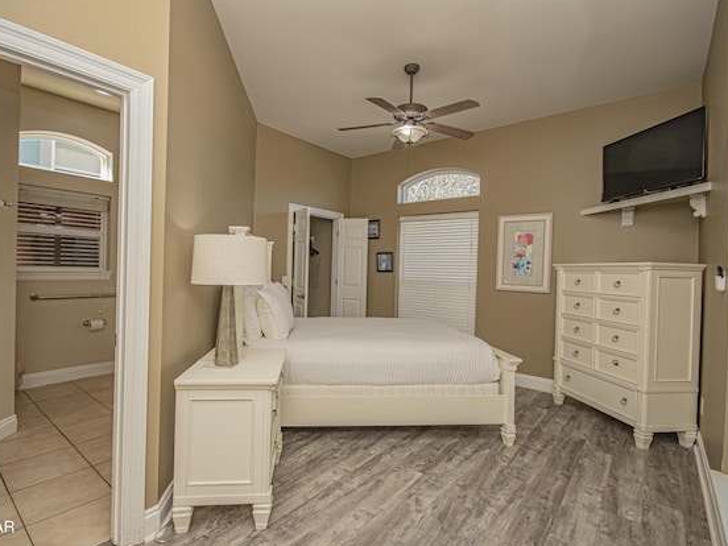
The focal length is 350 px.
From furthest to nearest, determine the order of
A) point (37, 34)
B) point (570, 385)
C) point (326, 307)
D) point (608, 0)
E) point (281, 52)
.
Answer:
point (326, 307) → point (570, 385) → point (281, 52) → point (608, 0) → point (37, 34)

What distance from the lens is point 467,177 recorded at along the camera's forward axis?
4641 mm

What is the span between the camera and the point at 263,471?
5.35 feet

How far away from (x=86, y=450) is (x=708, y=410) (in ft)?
13.5

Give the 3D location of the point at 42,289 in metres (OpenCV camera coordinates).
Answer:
(-3.29, 0.17, 3.39)

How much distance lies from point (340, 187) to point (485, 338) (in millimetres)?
2968

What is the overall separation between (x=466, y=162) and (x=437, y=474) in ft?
11.8

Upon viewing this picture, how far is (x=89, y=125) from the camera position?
11.8 ft

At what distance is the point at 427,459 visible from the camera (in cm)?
240

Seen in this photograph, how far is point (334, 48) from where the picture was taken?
9.10ft

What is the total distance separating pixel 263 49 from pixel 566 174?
3.21 meters

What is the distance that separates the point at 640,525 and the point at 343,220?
4.32m

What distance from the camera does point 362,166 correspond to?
5.48 metres

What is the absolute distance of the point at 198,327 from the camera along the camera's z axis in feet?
6.94

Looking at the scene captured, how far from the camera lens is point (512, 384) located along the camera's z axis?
2641mm

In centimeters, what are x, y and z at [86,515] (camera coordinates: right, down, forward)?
(-139, 121, 168)

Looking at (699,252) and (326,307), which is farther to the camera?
(326,307)

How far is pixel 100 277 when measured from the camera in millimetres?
3797

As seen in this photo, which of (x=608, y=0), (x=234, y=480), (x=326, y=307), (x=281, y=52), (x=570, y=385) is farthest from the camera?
(x=326, y=307)

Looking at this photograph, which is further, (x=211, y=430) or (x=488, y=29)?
(x=488, y=29)

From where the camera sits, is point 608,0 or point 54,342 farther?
point 54,342

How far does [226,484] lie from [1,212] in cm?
241

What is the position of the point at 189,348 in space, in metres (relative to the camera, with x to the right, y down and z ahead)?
(-1.00, 0.43, 1.95)
